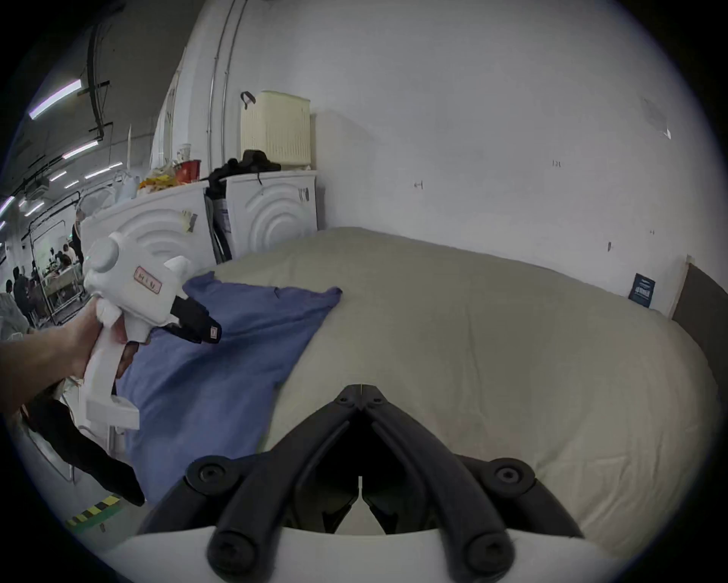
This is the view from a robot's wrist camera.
distance pixel x=523, y=432 and pixel x=287, y=366
In mm, please. Answer: 328
Please tell me the depth of pixel x=388, y=372 as seen from the camera. In mm, please. Answer: 284
In this photo, does pixel x=458, y=403 lie less than 100 mm from the point the shot was taken from? Write 1 for yes and 0 for no. Answer: 0
